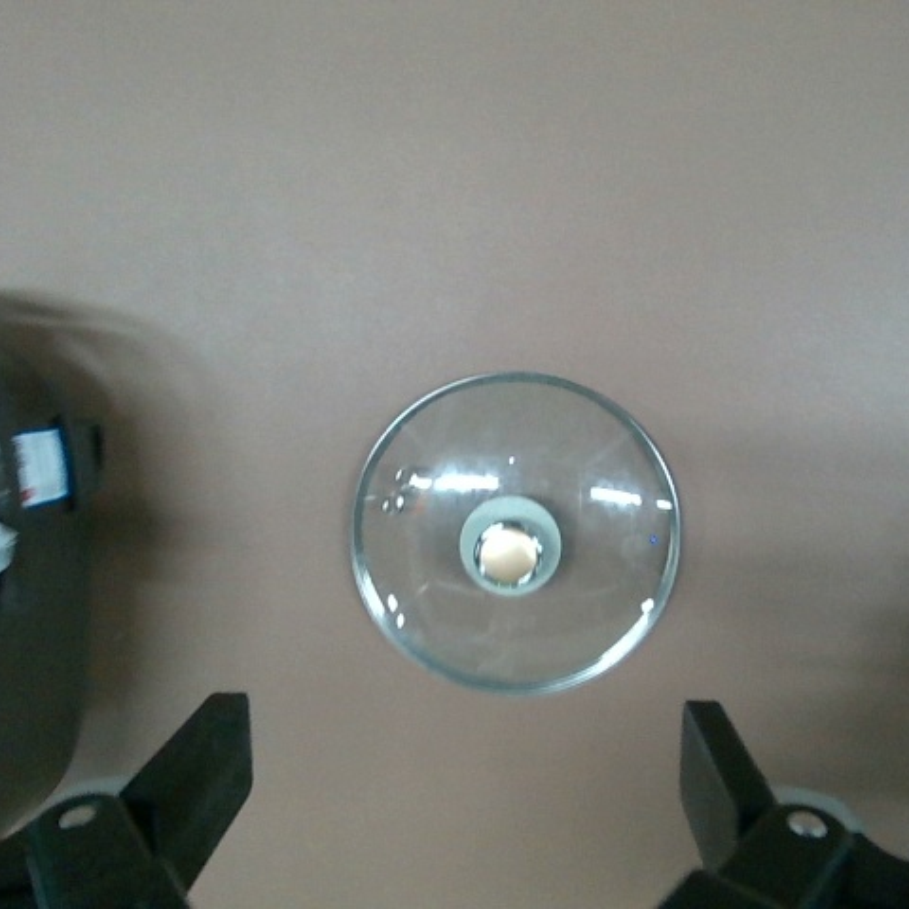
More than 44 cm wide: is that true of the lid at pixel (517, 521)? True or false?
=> false
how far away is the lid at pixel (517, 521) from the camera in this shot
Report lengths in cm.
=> 50.2 cm
